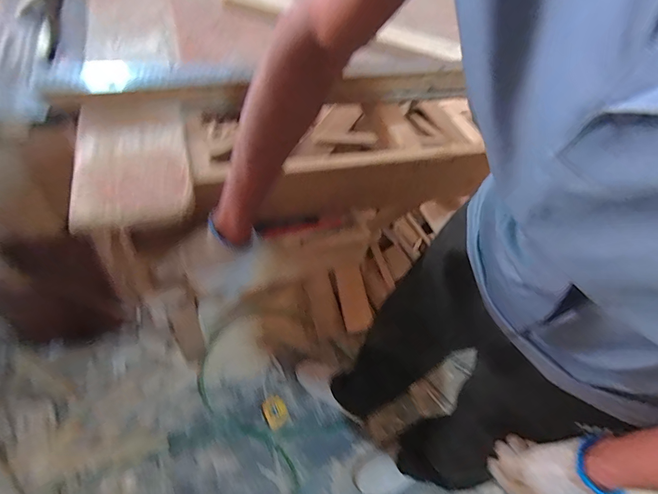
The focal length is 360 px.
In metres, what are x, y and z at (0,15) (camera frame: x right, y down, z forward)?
(-0.530, -0.374, 0.585)

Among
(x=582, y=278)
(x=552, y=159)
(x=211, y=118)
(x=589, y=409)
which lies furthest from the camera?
(x=211, y=118)

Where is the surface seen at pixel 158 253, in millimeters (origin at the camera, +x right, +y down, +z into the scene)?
(-249, 9, 530)

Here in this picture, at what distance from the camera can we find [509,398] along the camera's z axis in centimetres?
53.7

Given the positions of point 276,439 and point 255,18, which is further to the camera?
point 276,439

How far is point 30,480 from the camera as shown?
813 mm

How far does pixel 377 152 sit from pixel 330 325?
0.677 metres

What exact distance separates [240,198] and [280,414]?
80.0 centimetres

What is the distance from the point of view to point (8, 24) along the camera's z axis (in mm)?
586

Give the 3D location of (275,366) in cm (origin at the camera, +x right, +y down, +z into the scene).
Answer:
(-16.3, 36.4, 110.1)

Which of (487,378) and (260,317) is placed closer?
(487,378)

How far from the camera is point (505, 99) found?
25.0 cm

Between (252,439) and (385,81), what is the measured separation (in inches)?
37.60

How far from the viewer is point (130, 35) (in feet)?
2.272

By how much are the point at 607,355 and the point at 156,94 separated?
66.4cm

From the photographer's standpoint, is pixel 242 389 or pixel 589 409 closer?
pixel 589 409

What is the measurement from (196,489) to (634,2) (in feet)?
3.746

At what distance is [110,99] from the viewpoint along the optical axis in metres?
0.537

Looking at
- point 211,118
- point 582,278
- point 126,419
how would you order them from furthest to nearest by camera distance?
point 126,419, point 211,118, point 582,278

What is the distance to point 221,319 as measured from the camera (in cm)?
106.2

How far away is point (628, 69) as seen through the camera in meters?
0.170

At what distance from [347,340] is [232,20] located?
0.914 metres

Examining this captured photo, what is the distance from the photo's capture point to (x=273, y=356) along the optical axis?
111.1 cm
